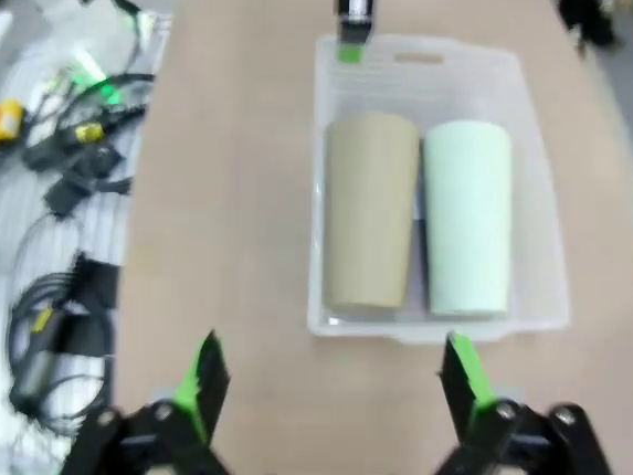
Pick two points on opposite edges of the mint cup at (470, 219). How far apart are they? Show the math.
Physical size ≈ 7.6 cm
Endpoints: (424, 219), (512, 219)
Size in the image = 512 - 424 = 88 px
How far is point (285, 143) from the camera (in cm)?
41.3
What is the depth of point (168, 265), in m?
0.366
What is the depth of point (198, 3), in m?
0.486
